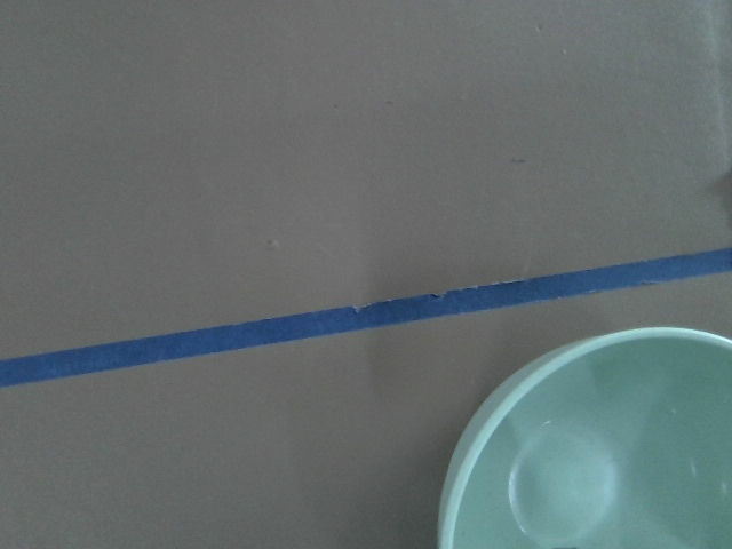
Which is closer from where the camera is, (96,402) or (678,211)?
(96,402)

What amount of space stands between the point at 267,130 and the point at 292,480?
13.4 cm

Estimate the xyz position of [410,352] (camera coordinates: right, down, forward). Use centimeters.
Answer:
(1.7, 2.9, 20.9)

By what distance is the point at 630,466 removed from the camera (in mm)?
205

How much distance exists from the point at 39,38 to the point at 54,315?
101mm

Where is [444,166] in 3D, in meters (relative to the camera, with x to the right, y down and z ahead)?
(0.031, -0.044, 0.209)

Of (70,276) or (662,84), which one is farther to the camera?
(662,84)

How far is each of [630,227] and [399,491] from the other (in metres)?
0.142

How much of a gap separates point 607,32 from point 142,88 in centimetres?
18.4

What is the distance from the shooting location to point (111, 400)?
19.7cm

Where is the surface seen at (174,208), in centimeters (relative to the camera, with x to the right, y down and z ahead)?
(-7.2, -2.6, 19.8)

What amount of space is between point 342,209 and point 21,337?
0.127 metres

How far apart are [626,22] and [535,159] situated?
69 mm

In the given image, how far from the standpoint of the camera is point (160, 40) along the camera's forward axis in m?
0.197

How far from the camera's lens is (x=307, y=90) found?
20.3 cm

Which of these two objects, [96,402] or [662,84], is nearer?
[96,402]

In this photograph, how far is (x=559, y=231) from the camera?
21.4 centimetres

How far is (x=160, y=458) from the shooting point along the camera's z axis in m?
0.199

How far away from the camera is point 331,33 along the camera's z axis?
20.3 centimetres

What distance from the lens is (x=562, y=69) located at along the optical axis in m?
0.213

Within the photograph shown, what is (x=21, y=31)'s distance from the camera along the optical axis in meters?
0.192
